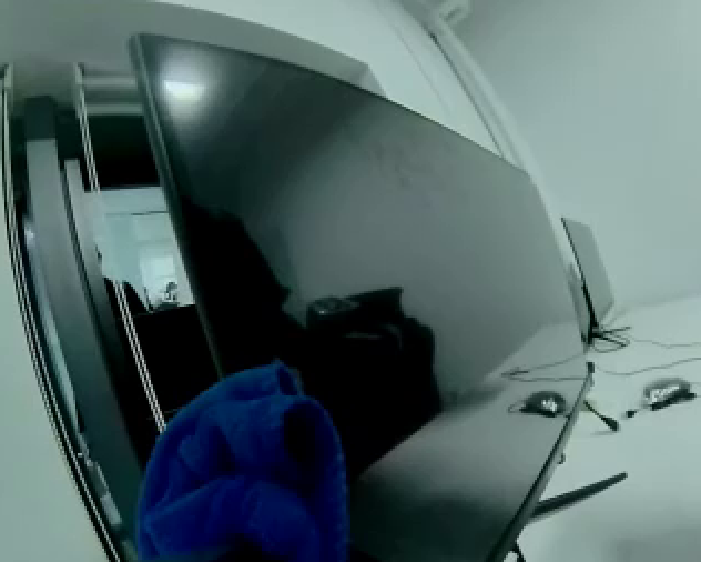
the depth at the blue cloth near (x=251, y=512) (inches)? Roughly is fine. 3 in, roughly.
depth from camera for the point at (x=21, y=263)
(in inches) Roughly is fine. Roughly 14 in.
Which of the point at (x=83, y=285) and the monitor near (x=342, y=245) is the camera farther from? The point at (x=83, y=285), I'd say.
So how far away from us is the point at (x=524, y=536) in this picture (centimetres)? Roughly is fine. That's 31 cm.
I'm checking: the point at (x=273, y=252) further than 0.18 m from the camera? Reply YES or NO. NO
